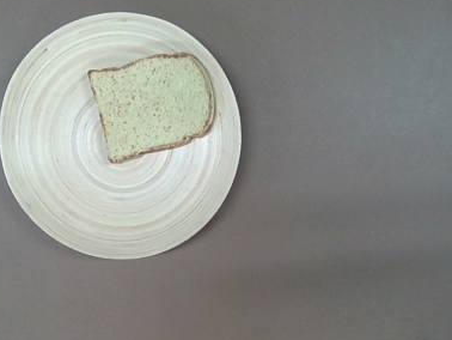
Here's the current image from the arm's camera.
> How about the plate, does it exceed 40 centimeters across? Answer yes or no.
no
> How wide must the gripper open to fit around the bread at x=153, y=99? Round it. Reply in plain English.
Best guess: 14 centimeters.
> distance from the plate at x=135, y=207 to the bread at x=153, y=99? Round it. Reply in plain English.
Straight line: 14 centimeters.
